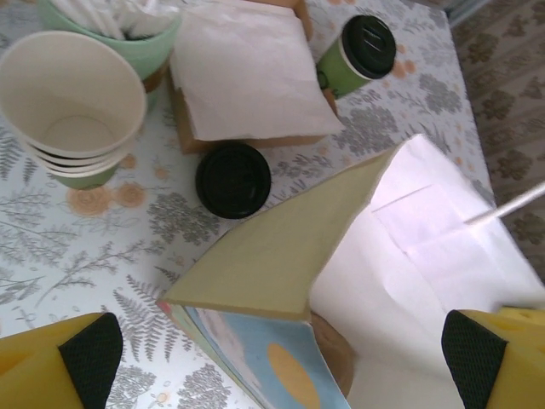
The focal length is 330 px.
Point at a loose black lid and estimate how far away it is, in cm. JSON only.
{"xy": [232, 179], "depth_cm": 40.4}
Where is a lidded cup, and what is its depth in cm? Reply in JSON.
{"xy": [358, 55], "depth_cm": 41.9}
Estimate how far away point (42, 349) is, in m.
0.071
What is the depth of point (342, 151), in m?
0.528
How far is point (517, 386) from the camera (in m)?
0.067
